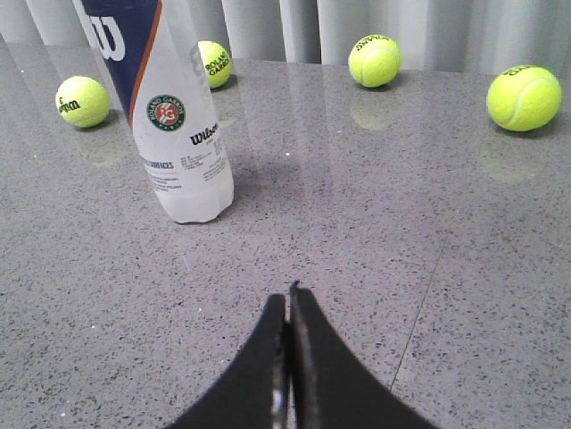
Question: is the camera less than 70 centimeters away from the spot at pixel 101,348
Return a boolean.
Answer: true

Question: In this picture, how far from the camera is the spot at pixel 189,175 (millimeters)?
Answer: The spot at pixel 189,175 sits about 350 millimeters away.

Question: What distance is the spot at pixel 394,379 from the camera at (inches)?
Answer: Approximately 9.9 inches.

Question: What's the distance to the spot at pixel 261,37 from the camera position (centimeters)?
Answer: 71.9 centimeters or so.

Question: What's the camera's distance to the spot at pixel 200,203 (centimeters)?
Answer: Estimated at 37.3 centimeters.

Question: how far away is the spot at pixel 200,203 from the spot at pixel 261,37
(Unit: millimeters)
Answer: About 441 millimeters.

